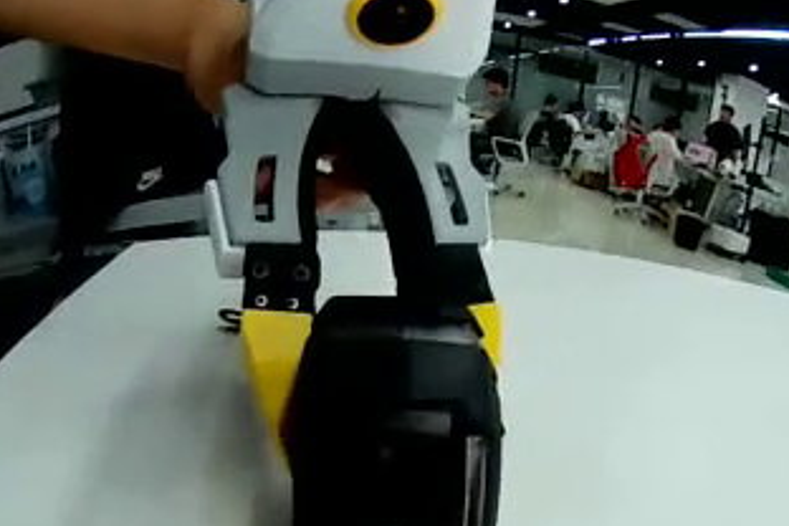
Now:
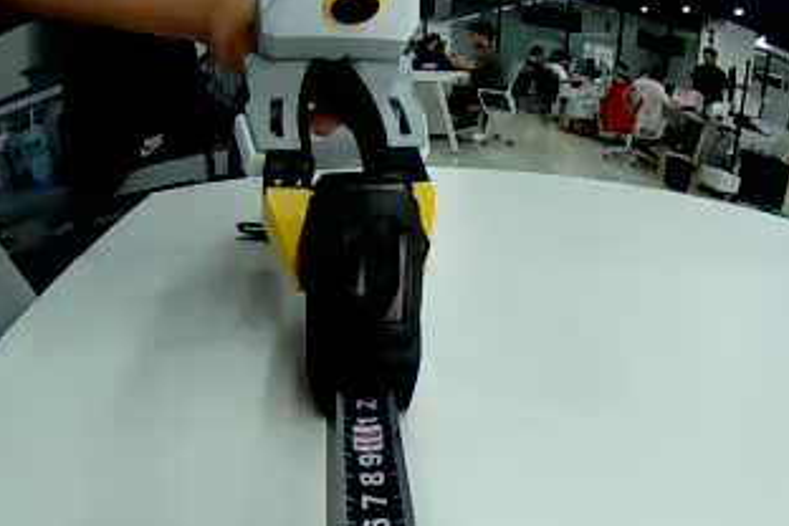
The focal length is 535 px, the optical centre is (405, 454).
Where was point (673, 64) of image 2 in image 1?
[686, 119]
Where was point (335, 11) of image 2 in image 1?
[364, 22]
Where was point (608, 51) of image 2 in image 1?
[621, 104]
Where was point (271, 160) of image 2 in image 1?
[253, 260]
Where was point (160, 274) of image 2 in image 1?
[118, 376]
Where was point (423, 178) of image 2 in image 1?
[484, 295]
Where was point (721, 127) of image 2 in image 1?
[733, 186]
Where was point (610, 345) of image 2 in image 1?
out of view
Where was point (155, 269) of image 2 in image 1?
[114, 366]
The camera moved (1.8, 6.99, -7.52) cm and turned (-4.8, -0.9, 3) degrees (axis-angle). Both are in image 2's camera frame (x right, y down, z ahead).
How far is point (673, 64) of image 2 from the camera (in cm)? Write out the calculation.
Same point in image 1: (686, 119)
Lens distortion: too large to triangulate
Depth: about 399.6 cm
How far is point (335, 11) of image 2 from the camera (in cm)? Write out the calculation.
Same point in image 1: (364, 22)
Lens distortion: too large to triangulate
Depth: about 18.6 cm
